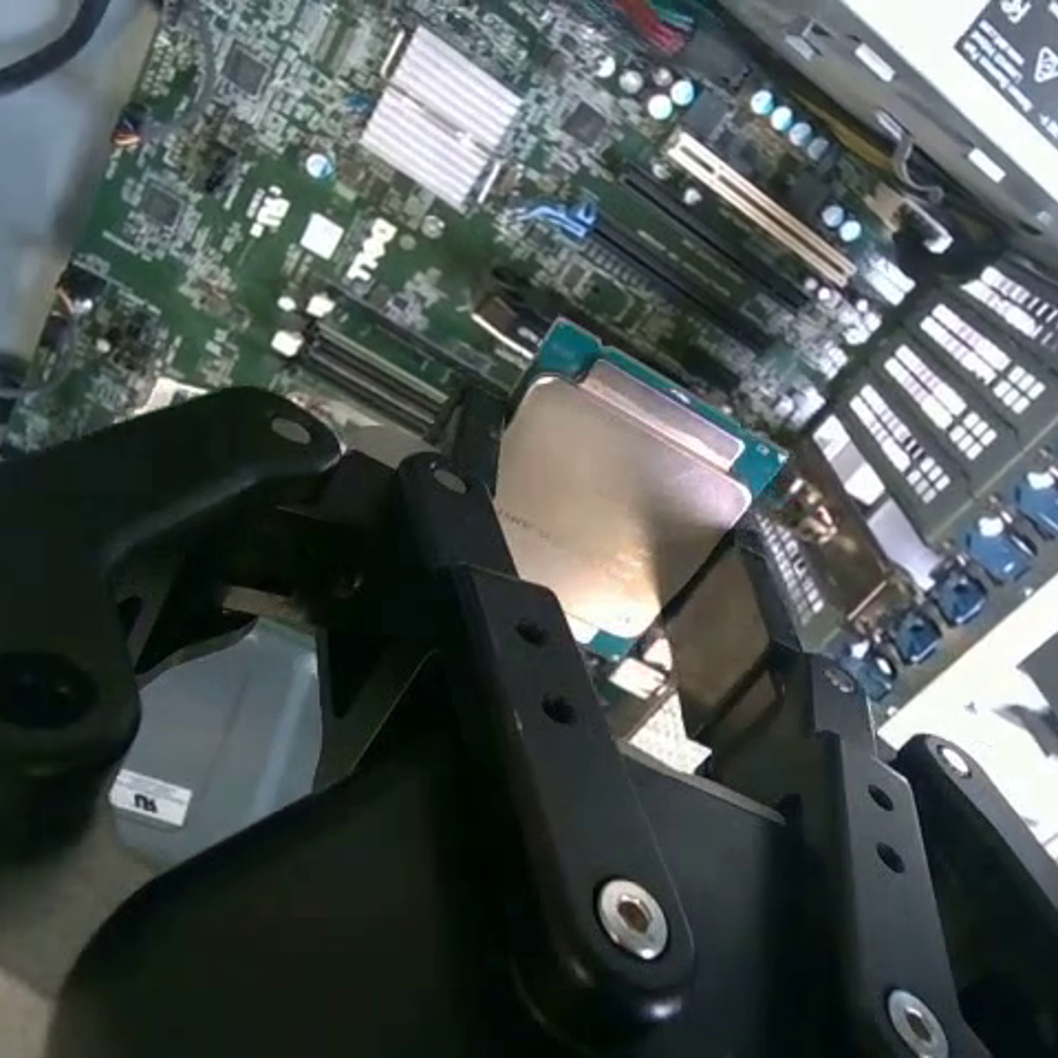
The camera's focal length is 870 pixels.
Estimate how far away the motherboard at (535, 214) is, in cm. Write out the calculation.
Real span ~ 30.3 cm
Edge pixels: (88, 225), (895, 206)
Span in the image = sqrt((895 - 88)**2 + (225 - 206)**2) = 807 px
Distance from the camera = focal length * real span / span in the image = 870 * 30.3 / 807 = 32.7 cm
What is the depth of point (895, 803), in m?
0.093
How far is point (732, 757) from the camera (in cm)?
12.2
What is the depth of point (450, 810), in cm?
7.4
